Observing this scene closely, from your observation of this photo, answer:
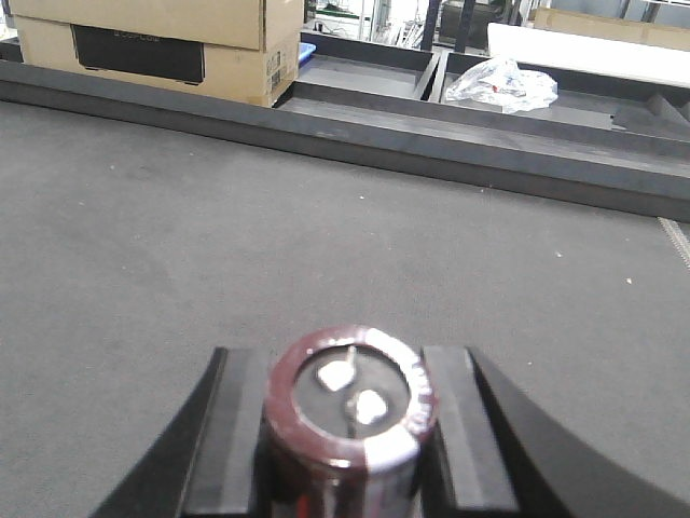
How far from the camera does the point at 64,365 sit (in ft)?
1.723

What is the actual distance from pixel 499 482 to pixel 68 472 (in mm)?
457

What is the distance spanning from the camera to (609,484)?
2.81 inches

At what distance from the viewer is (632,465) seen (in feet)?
1.611

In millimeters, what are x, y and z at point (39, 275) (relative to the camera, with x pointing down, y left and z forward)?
(39, 355, 630)

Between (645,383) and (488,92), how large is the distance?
44.98 inches

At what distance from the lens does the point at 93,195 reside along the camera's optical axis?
783 millimetres

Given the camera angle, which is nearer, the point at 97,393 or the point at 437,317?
the point at 97,393

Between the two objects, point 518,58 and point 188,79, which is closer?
point 188,79

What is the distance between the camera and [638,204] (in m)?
0.879

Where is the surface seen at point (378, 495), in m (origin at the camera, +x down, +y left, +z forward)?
(0.039, -0.006, 0.083)

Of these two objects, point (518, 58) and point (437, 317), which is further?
point (518, 58)

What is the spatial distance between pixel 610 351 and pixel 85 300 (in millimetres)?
597

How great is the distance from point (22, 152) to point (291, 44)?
53.3 cm

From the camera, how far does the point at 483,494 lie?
0.076 meters

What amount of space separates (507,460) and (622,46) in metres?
2.444

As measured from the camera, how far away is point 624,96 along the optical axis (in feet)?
5.687

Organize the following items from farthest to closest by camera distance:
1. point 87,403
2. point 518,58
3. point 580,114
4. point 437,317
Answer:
point 518,58 > point 580,114 > point 437,317 > point 87,403

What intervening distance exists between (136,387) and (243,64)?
2.028 feet

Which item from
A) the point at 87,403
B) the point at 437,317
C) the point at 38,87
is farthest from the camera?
the point at 38,87

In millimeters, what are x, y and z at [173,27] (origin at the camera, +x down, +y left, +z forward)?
(-363, 287, 910)

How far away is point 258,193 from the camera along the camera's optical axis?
2.735ft

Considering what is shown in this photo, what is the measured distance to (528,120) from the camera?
43.71 inches
